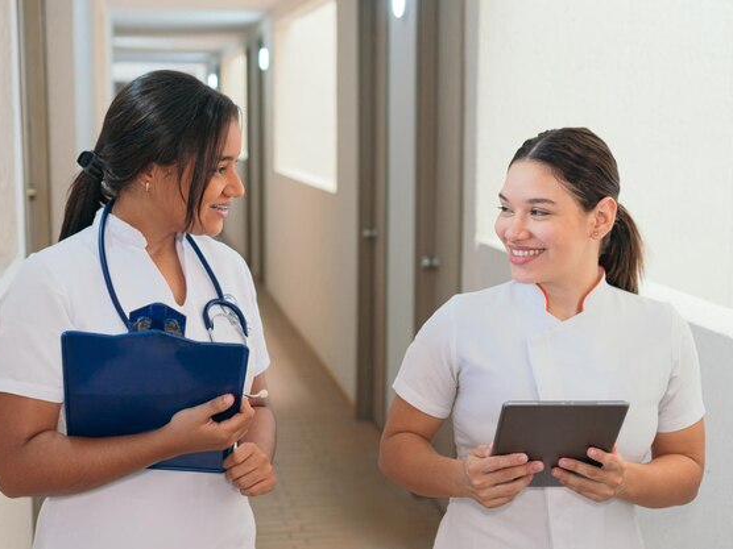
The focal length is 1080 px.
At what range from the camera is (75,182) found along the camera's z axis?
72.6 inches

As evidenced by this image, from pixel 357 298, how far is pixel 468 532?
4.79 m

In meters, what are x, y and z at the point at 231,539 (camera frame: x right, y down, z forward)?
(-0.23, 0.45, 1.83)

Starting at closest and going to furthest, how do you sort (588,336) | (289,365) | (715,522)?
(588,336) → (715,522) → (289,365)

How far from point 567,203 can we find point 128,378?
0.83 m

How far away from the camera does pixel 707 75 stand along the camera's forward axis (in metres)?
3.86

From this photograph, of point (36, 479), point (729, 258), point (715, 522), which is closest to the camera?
point (36, 479)

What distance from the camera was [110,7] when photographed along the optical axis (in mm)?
10613

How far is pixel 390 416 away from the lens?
2.04m

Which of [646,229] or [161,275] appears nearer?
[161,275]

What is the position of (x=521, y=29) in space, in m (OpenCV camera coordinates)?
(0.59, -0.94, 4.14)

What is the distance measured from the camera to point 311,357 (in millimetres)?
8636

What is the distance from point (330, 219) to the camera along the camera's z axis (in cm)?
793

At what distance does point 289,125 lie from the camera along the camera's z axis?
11.2 m

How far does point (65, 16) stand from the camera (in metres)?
5.18

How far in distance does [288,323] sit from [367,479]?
15.6ft

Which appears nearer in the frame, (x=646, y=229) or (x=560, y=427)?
(x=560, y=427)

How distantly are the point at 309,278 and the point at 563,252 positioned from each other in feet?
23.4

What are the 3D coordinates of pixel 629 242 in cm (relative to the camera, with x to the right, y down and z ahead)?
(51, -6, 208)

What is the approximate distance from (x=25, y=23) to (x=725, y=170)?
3294mm

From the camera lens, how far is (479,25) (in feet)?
13.8

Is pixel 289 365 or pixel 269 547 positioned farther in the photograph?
pixel 289 365

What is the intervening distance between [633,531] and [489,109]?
249 cm
